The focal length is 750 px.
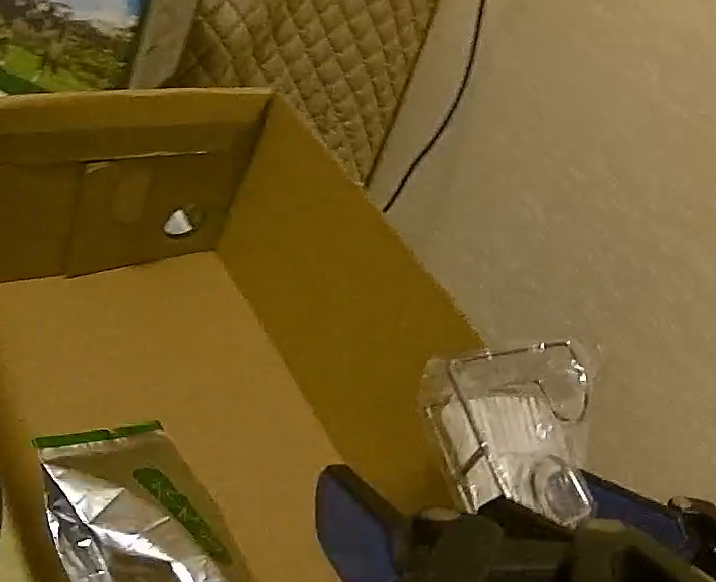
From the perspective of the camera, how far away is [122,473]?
0.307 metres

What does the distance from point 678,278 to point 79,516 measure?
25.04 inches

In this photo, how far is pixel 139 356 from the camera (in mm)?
402

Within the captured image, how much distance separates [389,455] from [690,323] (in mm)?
471

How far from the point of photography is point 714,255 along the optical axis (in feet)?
2.262

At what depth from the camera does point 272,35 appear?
29.89 inches

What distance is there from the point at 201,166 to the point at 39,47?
0.591 feet

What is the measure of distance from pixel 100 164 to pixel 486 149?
600 mm

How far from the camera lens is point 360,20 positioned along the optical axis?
32.12 inches

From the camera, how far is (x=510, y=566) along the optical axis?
0.096 meters

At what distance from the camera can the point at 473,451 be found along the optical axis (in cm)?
24.5

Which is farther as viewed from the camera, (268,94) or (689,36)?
(689,36)

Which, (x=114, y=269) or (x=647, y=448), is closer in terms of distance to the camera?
(x=114, y=269)

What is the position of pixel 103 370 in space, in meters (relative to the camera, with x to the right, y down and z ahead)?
(-0.136, 0.043, 0.386)

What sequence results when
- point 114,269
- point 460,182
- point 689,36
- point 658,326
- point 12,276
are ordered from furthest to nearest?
point 460,182
point 658,326
point 689,36
point 114,269
point 12,276

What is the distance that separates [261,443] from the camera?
400 millimetres

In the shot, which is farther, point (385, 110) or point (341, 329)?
point (385, 110)

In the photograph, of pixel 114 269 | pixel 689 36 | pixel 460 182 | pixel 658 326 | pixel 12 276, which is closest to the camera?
pixel 12 276

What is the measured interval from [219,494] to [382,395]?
0.097 meters

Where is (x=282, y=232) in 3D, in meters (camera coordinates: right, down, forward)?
(-0.043, -0.033, 0.426)

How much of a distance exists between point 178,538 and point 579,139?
644mm

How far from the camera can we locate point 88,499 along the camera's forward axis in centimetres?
28.7

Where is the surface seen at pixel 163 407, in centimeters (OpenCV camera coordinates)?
(-10.2, 6.2, 38.8)
